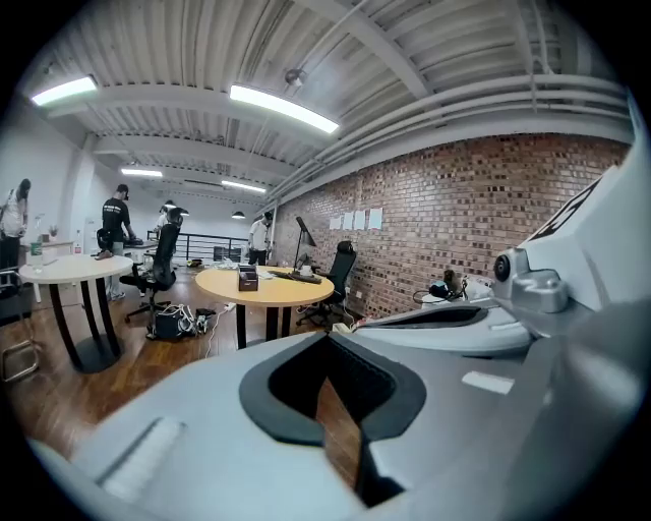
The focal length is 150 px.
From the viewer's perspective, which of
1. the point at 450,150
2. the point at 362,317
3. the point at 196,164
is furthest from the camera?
the point at 196,164

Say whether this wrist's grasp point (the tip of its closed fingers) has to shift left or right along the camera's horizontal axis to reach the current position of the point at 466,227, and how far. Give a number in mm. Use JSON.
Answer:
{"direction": "right", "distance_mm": 1403}

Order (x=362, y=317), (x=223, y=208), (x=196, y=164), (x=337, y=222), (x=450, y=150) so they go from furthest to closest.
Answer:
(x=223, y=208), (x=196, y=164), (x=337, y=222), (x=362, y=317), (x=450, y=150)

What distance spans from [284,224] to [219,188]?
2.60 meters

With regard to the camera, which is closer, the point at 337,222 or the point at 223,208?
the point at 337,222

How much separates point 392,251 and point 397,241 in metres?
0.15

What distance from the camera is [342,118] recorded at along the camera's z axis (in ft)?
6.11

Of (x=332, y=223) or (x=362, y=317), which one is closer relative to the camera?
(x=362, y=317)

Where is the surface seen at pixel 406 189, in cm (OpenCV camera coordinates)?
(104.3, -88.4, 175.8)

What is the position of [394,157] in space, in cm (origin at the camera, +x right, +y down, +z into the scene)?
(99.2, -146.3, 188.2)

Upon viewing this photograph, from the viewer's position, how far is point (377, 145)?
2.09 meters

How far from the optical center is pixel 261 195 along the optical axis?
5248 mm

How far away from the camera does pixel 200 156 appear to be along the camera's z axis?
2.37 m

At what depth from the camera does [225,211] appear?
4.71 m

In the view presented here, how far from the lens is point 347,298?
8.207 feet

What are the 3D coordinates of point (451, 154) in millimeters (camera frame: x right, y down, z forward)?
(1436, -1192, 1261)

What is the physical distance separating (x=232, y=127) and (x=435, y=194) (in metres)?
3.52

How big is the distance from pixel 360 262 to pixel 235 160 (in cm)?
348.4

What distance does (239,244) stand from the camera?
5.01 m

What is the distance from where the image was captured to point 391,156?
6.260ft

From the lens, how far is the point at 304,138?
6.973ft

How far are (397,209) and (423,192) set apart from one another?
0.40m

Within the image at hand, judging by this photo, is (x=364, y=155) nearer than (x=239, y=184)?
Yes

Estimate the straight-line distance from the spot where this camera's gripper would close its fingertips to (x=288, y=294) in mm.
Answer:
763

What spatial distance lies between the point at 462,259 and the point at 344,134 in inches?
104.37

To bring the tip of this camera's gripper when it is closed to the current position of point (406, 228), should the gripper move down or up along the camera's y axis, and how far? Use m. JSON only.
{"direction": "up", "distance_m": 0.422}

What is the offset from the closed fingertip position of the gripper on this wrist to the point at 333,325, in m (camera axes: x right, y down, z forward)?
(0.084, 0.769, 1.676)
